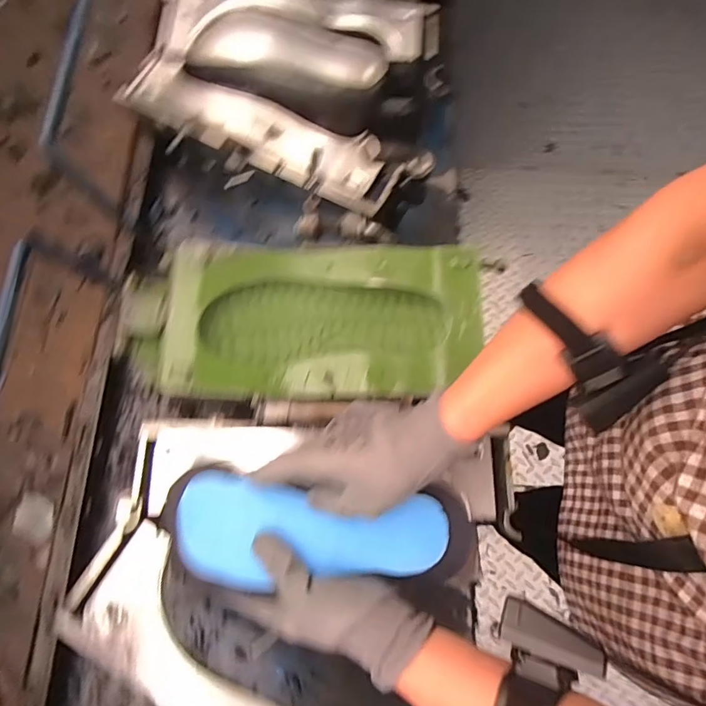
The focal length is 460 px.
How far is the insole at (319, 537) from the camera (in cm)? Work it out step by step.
Endpoints: (174, 519), (445, 554)
Real span ≈ 24.4 cm
Span in the image = √((445 - 174)² + (554 - 519)²) = 273 px
Distance from the camera = focal length × real span / span in the image = 460 × 24.4 / 273 = 41.1 cm
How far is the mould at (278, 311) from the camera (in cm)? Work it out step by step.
Endpoints: (119, 320), (483, 320)
Real span ≈ 40.1 cm
Span in the image = 483 - 119 = 364 px
Distance from the camera = focal length × real span / span in the image = 460 × 40.1 / 364 = 50.7 cm
